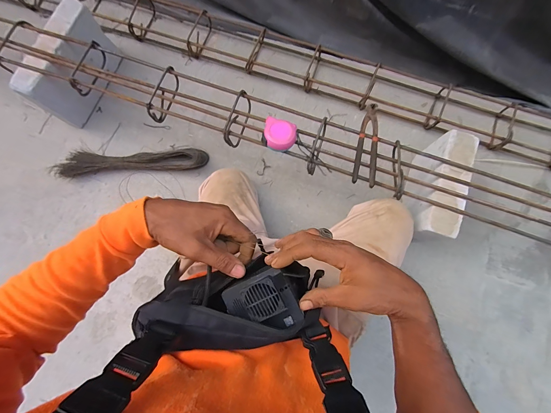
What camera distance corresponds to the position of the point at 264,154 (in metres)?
0.876

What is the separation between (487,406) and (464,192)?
0.593m

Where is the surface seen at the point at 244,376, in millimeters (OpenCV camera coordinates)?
(-32, 181, 283)

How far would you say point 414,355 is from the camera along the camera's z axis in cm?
30.9

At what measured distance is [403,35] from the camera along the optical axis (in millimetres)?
954

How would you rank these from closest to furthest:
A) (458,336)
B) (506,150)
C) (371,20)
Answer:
(458,336)
(506,150)
(371,20)

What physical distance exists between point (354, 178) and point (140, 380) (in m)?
0.541

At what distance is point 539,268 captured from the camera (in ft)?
2.638

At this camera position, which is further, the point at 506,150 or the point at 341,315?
the point at 506,150

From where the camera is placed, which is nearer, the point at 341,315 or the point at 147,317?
the point at 147,317

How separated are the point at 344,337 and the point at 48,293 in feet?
1.400

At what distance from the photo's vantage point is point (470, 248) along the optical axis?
2.666 ft

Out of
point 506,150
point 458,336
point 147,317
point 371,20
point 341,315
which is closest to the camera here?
point 147,317

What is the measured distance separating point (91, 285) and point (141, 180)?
1.987 feet

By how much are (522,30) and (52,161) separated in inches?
59.62

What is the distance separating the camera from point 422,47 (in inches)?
38.09

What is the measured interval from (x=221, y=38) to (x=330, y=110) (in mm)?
483

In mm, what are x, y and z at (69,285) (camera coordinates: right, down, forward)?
(-231, 88, 300)

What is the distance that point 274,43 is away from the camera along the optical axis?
940 millimetres

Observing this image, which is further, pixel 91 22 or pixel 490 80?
pixel 490 80

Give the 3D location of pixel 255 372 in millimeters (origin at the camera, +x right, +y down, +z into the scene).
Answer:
(-22, 186, 298)

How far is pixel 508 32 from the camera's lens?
32.42 inches

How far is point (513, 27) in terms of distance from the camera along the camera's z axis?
81.1cm
